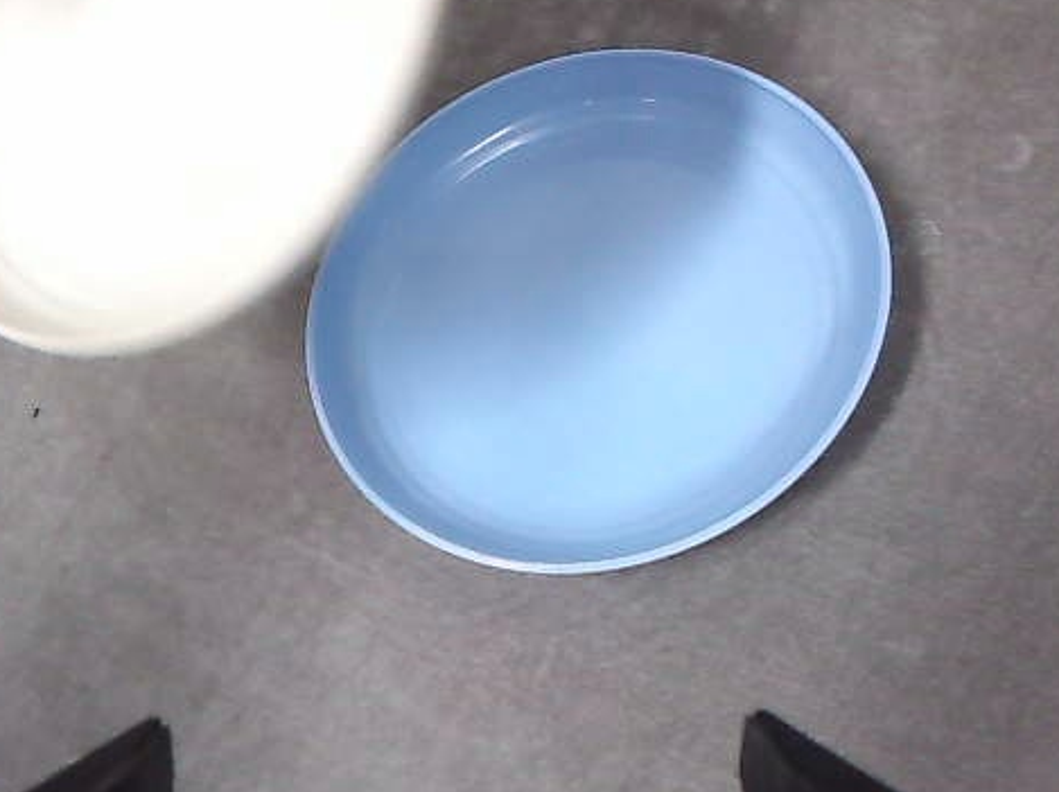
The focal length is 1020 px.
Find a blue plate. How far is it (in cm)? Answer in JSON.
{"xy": [601, 305], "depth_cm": 36.9}
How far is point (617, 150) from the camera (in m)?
0.385
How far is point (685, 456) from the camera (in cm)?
34.2
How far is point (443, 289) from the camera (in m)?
0.386
